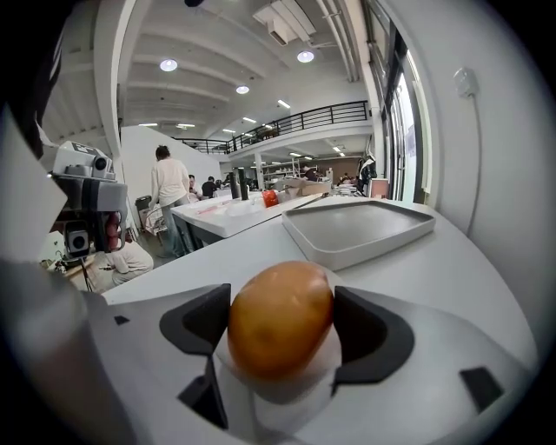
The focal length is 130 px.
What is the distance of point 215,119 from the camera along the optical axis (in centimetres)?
508.3

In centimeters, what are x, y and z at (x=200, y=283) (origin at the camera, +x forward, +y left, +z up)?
(17.1, 12.3, -9.4)

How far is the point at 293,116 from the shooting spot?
4.756m

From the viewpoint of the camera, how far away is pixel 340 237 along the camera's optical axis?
25.0 cm

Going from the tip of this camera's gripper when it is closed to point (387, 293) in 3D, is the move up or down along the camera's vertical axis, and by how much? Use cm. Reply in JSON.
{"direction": "down", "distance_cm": 3.3}

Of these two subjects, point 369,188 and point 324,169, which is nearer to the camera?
point 369,188

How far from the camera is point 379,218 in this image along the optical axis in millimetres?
330

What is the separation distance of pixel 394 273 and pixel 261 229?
319mm

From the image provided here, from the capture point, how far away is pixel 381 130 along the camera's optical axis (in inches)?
107.07

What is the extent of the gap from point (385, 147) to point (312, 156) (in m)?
4.005

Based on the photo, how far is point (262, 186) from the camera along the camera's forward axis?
257.44 inches

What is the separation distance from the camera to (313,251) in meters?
0.181

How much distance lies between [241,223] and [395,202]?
2.557 feet

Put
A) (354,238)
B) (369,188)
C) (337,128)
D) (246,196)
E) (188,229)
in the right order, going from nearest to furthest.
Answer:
(354,238)
(188,229)
(246,196)
(369,188)
(337,128)

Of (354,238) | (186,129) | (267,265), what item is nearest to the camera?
(267,265)

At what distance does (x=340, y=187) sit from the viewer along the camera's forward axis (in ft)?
12.717

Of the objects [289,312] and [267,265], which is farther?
[267,265]

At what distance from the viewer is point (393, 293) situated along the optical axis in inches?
4.63

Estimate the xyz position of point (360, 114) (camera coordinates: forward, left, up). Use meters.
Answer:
(3.643, -3.004, 4.120)

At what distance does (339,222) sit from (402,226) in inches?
6.80

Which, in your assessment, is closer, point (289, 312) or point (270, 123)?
point (289, 312)

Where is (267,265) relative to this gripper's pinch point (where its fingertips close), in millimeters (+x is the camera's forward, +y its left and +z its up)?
(98, 15, -16)

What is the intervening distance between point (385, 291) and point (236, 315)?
168 millimetres

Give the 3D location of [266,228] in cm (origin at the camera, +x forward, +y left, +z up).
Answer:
(37.6, 4.2, -1.6)

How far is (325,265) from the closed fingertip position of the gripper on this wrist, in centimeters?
9.7

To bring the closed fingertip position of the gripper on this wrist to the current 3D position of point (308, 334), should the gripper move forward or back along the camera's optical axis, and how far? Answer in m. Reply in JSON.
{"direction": "back", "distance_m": 0.049}

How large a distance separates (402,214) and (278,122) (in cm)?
686.7
